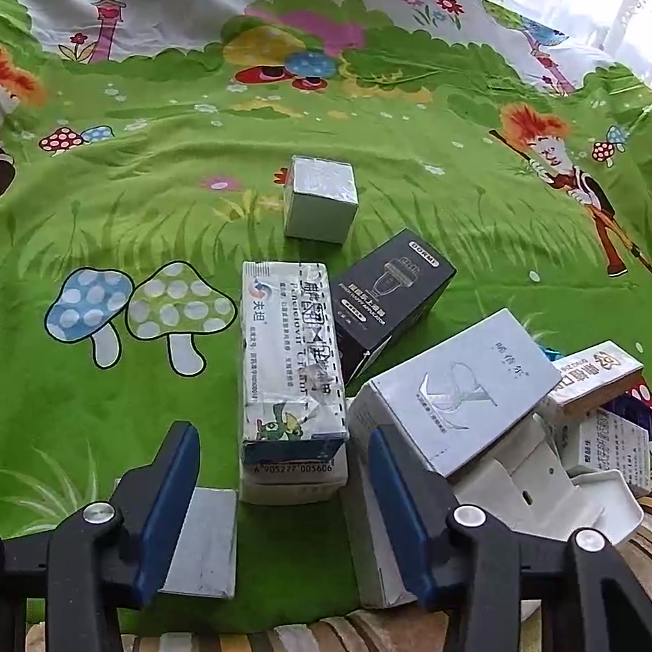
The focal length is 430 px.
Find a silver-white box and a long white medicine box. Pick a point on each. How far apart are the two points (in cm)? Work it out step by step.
Silver-white box: at (463, 395), depth ≈ 14.0 cm
Long white medicine box: at (293, 375), depth ≈ 14.1 cm
Offset across the image ≈ 6.1 cm
Depth offset = 14.1 - 14.0 = 0.1 cm
Straight-line distance = sqrt(offset across the image^2 + depth offset^2) = sqrt(6.1^2 + 0.1^2) = 6.1 cm
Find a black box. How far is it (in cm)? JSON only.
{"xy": [390, 291], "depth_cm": 20.4}
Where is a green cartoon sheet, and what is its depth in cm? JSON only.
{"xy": [151, 229], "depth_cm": 25.4}
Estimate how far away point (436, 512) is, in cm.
7.8
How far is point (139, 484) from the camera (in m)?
0.088
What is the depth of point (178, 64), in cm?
36.7
